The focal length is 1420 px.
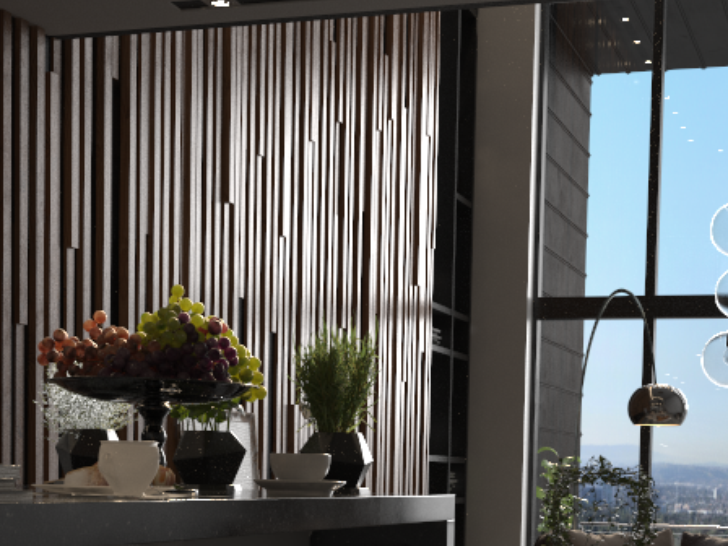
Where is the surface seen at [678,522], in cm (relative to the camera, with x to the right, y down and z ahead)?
(227, 177, 1006)

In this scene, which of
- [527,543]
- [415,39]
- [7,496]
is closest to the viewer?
[7,496]

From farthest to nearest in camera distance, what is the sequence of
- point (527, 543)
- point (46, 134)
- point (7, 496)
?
point (527, 543) > point (46, 134) > point (7, 496)

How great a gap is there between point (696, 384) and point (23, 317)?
21.0 ft

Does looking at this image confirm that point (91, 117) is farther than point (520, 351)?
No

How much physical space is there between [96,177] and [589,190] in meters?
5.87

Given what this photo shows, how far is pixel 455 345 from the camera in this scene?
10497 mm

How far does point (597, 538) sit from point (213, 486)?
617cm

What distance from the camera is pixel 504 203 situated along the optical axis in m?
10.6

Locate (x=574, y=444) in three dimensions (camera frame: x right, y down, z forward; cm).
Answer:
(155, 124, 1040)

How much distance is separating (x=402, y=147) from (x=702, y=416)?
3.18 m

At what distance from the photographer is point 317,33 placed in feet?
24.4

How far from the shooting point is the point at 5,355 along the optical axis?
4746 millimetres

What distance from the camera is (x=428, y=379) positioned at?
901 cm

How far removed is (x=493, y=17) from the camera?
35.4ft

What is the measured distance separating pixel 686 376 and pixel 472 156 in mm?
2218

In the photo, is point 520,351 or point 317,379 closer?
point 317,379

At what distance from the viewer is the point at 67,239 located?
5.15 metres

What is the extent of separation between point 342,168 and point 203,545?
17.5 ft

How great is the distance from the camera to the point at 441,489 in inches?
391

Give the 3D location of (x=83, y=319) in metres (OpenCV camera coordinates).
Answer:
(-0.99, 0.17, 5.18)

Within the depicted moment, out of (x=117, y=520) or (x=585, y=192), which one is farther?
(x=585, y=192)

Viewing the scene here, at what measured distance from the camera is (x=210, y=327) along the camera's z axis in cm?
250
